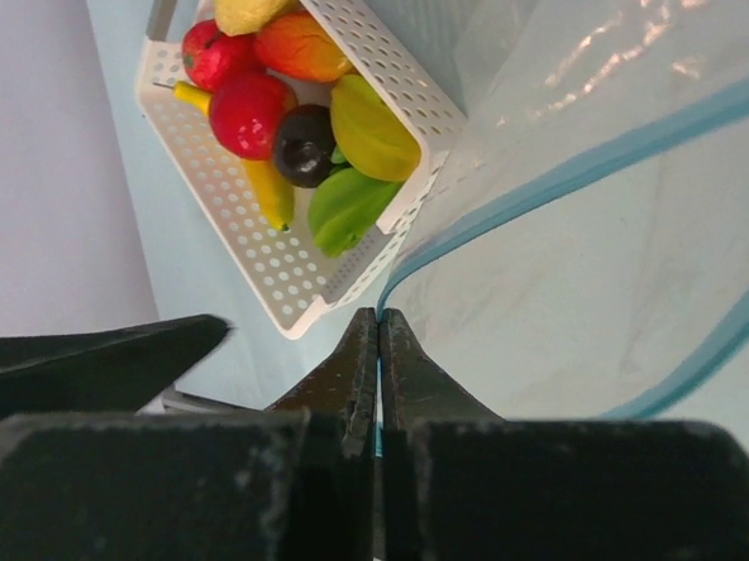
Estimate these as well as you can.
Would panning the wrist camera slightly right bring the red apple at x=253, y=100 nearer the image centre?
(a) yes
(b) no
b

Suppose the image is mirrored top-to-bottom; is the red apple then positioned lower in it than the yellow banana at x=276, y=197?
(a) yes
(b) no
a

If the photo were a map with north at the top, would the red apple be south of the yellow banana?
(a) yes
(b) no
b

